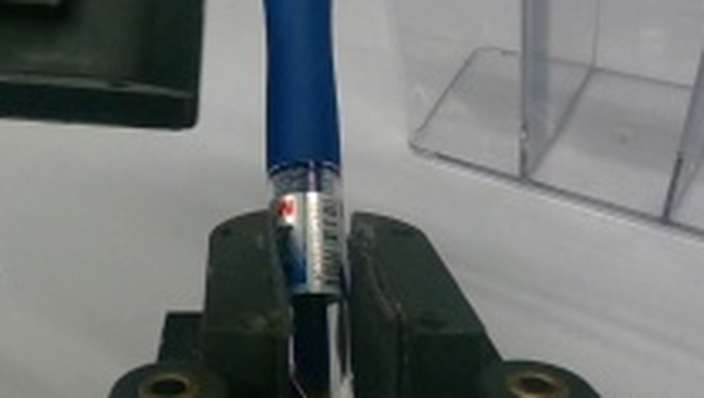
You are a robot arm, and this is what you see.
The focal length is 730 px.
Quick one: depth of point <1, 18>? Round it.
~9 cm
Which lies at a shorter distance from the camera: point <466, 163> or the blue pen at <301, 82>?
The blue pen at <301, 82>
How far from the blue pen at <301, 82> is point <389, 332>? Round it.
~4 cm
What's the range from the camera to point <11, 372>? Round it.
~22 cm
